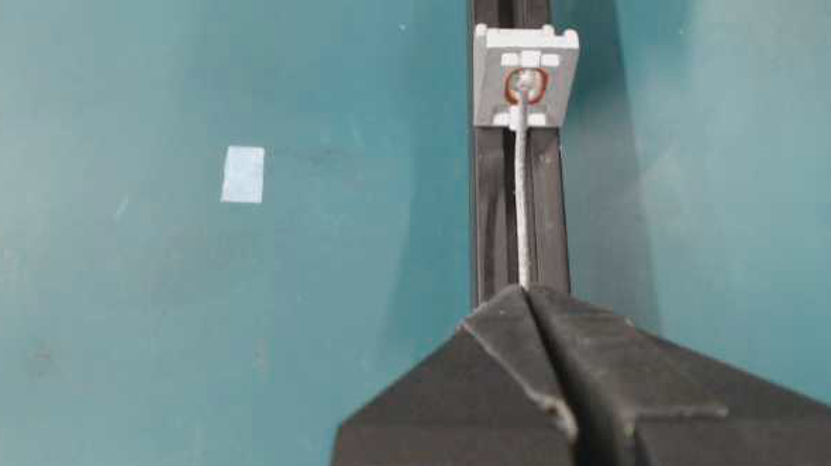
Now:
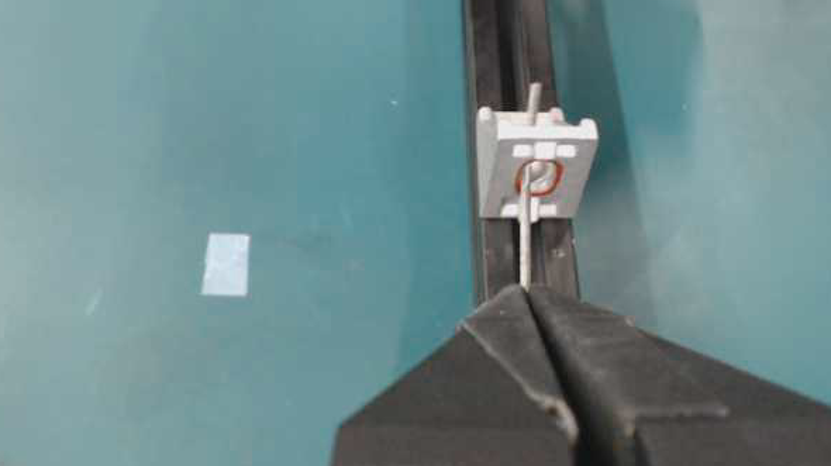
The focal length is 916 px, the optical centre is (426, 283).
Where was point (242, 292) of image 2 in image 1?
[258, 200]
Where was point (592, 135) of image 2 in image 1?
[574, 45]
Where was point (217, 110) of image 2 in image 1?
[236, 32]
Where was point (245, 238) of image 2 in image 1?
[261, 151]
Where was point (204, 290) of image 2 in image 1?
[223, 197]
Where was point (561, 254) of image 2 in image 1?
[548, 159]
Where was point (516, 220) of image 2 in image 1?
[507, 129]
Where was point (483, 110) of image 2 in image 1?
[479, 27]
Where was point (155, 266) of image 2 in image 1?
[177, 176]
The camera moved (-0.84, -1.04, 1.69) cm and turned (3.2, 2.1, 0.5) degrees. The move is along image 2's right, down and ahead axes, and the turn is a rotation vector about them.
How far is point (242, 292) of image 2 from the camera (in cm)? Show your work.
Same point in image 1: (258, 200)
Lens distortion: small
Without the rotation = (258, 200) rotated by (-3.2, -2.1, -0.5) degrees = (223, 253)
Parallax in y = 253 - 292 = -39 px
Pixels from centre = 253 - 283 = -30 px
Depth = (focal length * move down - pixels from centre * move ahead) / parallax = (916 * (-1.04) - (-30) * 1.69) / (-39) = (-952.64 - (-50.7)) / (-39) = -901.94 / (-39) = 23.1 cm
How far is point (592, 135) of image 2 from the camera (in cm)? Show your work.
Same point in image 1: (574, 45)
Lens distortion: small
Without the rotation = (574, 45) rotated by (-3.2, -2.1, -0.5) degrees = (536, 99)
Parallax in x = 536 - 592 = -56 px
Pixels from centre = 536 - 426 = 110 px
Depth = (focal length * move right - pixels from centre * move ahead) / parallax = (916 * (-0.84) - 110 * 1.69) / (-56) = (-769.44 - 185.9) / (-56) = -955.34 / (-56) = 17.1 cm
